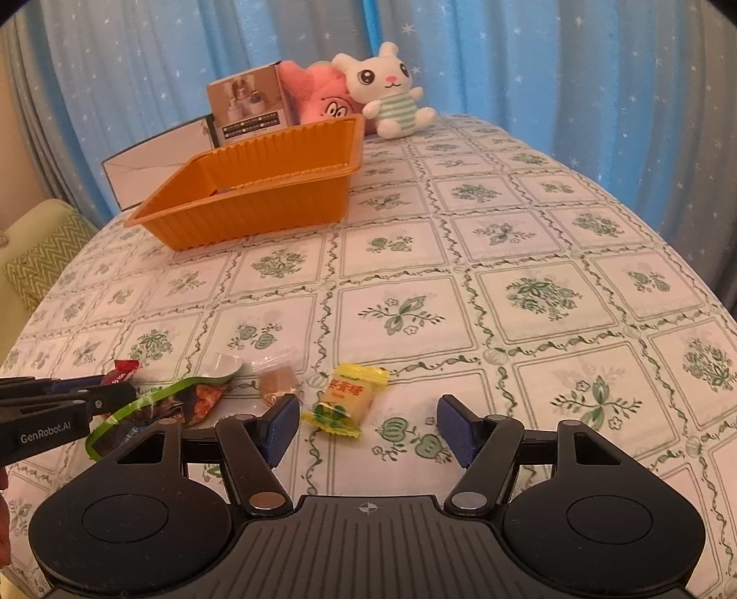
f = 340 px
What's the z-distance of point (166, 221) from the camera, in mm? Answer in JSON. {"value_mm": 318}
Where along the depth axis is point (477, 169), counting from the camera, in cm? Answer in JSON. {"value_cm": 39.0}
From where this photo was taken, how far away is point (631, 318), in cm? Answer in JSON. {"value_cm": 18.5}
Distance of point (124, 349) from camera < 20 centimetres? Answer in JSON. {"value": false}
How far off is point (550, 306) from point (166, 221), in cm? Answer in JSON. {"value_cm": 37.0}
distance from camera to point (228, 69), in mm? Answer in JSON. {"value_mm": 735}
